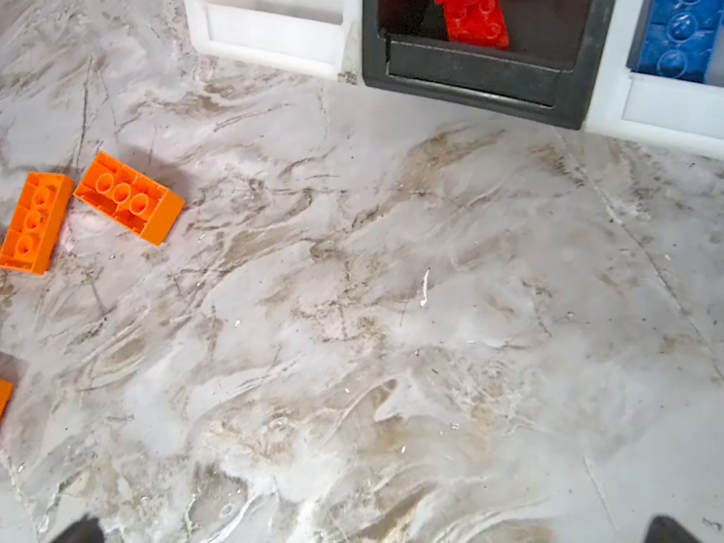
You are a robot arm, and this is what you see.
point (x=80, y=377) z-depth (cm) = 34.1
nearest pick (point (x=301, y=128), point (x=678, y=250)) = point (x=678, y=250)
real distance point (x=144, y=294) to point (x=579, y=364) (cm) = 25.4
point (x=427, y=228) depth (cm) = 30.2
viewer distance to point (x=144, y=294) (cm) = 34.3
